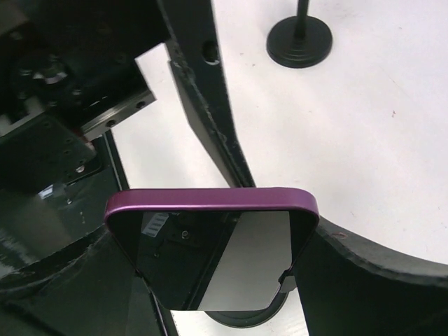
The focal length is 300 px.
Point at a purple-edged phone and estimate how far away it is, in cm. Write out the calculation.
Pixel: (213, 241)
Edge pixels: (122, 250), (303, 248)
Span in pixels = √((303 - 122)² + (250 - 248)²) = 181 px
True span ≈ 6.7 cm
Distance = focal length × true span / span in pixels = 300 × 6.7 / 181 = 11.1 cm
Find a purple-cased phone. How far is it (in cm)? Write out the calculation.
Pixel: (217, 199)
Edge pixels: (106, 208), (314, 198)
Span in pixels = √((314 - 106)² + (208 - 198)²) = 208 px
True span ≈ 6.4 cm
Distance = focal length × true span / span in pixels = 300 × 6.4 / 208 = 9.2 cm
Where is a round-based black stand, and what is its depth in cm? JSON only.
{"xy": [299, 36], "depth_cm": 51.8}
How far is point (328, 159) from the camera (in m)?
0.43
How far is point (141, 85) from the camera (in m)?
0.17
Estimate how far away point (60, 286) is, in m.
0.07
